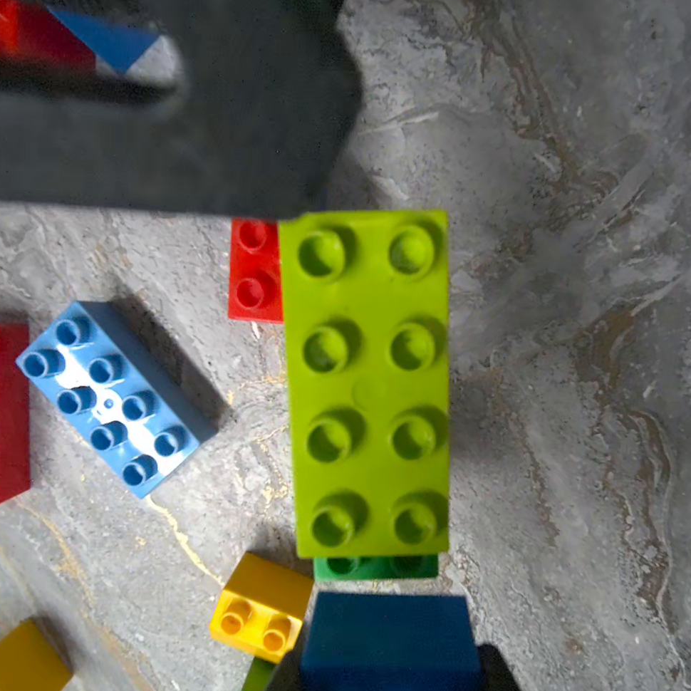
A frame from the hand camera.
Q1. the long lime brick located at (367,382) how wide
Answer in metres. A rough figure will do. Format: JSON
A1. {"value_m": 0.03}

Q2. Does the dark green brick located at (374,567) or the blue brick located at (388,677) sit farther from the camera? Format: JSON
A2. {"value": "dark green brick"}

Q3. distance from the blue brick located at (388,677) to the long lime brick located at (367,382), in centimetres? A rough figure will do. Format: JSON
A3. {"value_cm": 5}

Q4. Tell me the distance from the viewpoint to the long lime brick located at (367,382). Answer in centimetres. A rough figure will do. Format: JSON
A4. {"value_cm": 9}

